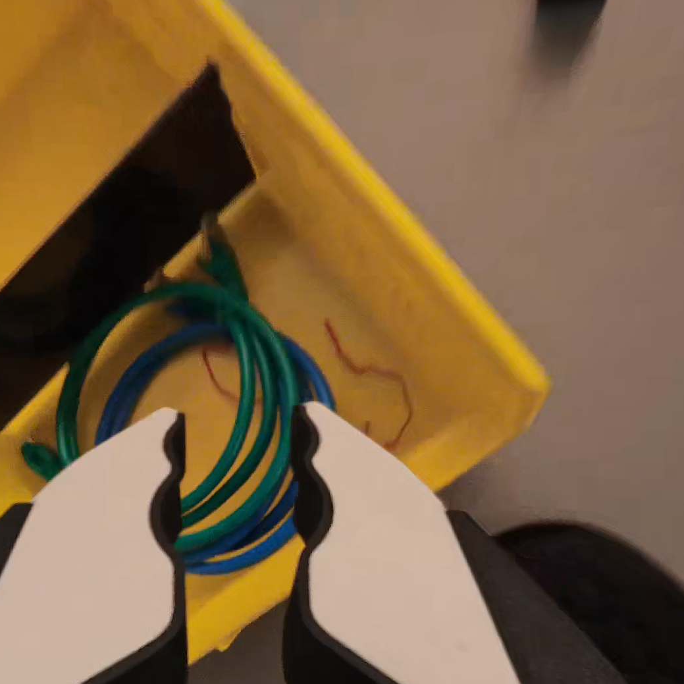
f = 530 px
what is distance of the spot at pixel x=297, y=350 to the camera
Measure in centimeters. Number only. 21.1
Work out how far the spot at pixel x=513, y=351 is from the camera's viewpoint. Measure in centimeters. Number only. 13.7
What's the camera depth reading for the spot at pixel x=102, y=134 (centimeters)? Number only. 26.8
